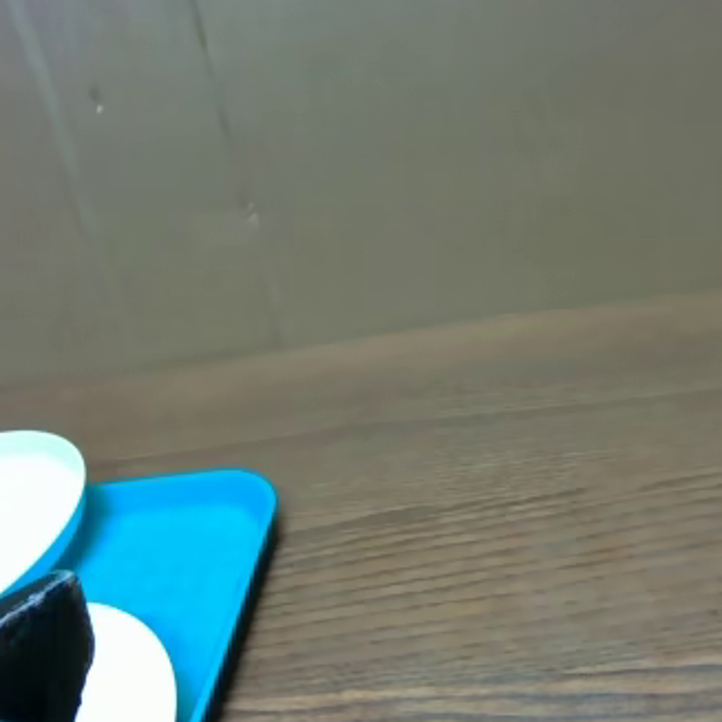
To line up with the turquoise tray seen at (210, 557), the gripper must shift left.
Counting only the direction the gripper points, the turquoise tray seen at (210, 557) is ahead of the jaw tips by 9.5 in.
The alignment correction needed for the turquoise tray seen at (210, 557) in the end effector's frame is 4.8 in to the left and 7.8 in down.
